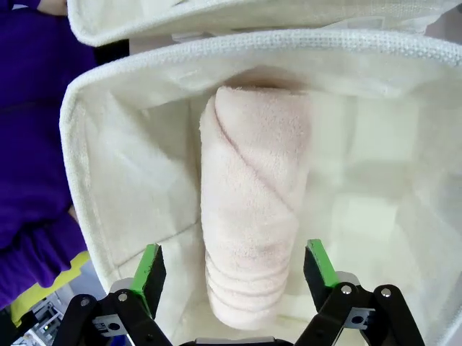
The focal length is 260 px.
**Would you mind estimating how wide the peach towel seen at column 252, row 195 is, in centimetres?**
Probably around 6.6 centimetres.

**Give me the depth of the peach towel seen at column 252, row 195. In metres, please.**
Around 0.157 metres.

